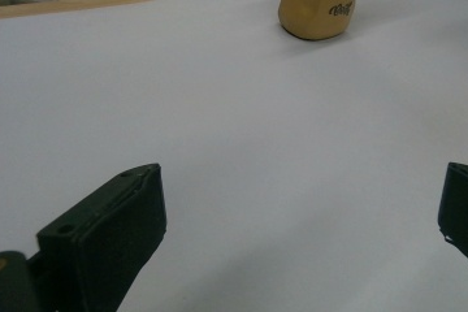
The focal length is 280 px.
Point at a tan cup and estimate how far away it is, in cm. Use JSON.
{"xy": [315, 20], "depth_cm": 29.1}
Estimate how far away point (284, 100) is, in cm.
23.3
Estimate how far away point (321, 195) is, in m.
0.171
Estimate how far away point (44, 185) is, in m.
0.157
